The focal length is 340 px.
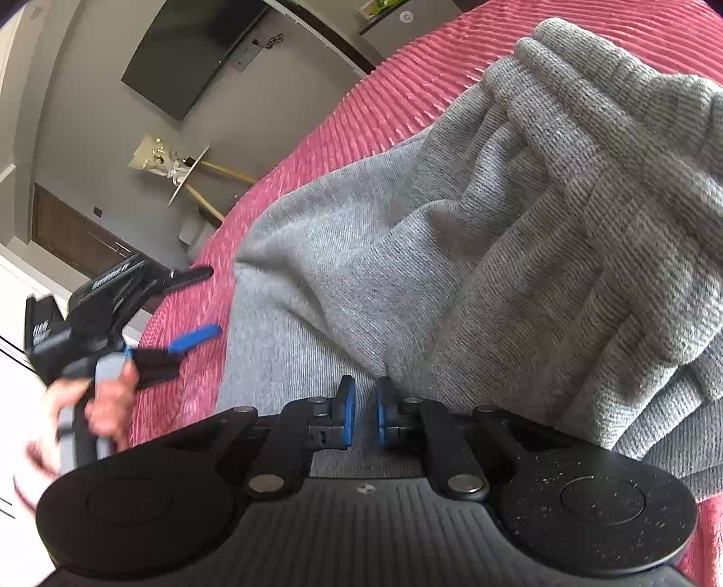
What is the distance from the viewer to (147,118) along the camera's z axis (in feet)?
5.658

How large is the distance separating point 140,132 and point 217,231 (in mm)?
1969

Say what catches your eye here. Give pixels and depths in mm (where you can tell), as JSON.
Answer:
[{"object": "pink ribbed bedspread", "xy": [389, 109], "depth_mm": 396}, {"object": "gold-legged side table", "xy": [190, 176]}, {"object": "wall-mounted TV", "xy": [190, 54], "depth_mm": 1377}]

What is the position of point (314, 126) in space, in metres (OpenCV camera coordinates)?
(-0.337, -1.177, 1.930)

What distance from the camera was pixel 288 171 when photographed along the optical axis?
1.878ft

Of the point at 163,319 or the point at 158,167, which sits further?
the point at 158,167

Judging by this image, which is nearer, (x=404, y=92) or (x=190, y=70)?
(x=404, y=92)

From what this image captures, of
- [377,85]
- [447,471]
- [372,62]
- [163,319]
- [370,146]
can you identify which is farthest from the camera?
[372,62]

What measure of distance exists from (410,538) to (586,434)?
0.186ft

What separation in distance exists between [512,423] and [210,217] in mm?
2677

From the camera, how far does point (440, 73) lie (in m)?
0.346

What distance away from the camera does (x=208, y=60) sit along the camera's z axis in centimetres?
143.4

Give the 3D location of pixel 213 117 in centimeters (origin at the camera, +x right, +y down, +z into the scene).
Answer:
(-101.9, -128.2, 182.4)

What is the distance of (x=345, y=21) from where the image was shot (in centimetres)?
129.9

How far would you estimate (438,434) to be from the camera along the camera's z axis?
0.257 ft

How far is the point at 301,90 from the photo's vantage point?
5.660ft

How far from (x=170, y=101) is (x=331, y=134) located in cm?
196.0

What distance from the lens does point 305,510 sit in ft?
0.166
